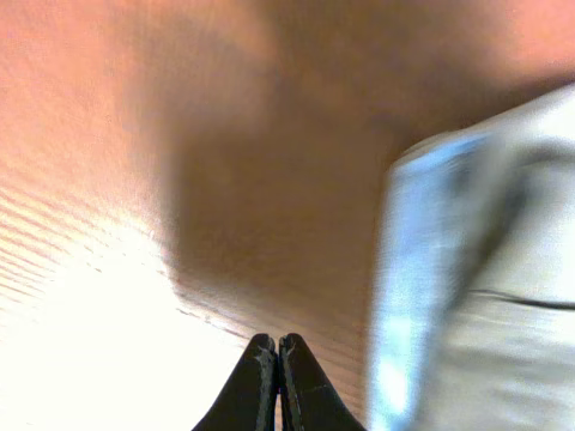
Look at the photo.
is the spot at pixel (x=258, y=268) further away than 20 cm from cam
No
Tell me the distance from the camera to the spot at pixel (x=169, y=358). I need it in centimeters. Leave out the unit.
14.0
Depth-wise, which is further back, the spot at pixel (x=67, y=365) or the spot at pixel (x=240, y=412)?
spot at pixel (x=67, y=365)
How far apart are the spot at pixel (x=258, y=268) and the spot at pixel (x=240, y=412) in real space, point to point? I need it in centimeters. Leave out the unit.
8.4
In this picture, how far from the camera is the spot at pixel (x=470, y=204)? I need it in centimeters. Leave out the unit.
15.2
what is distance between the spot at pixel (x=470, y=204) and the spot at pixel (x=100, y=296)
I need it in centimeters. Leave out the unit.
14.2
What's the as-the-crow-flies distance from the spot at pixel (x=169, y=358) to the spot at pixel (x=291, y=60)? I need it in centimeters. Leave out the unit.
11.6
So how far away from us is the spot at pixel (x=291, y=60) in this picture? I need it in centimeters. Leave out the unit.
13.7
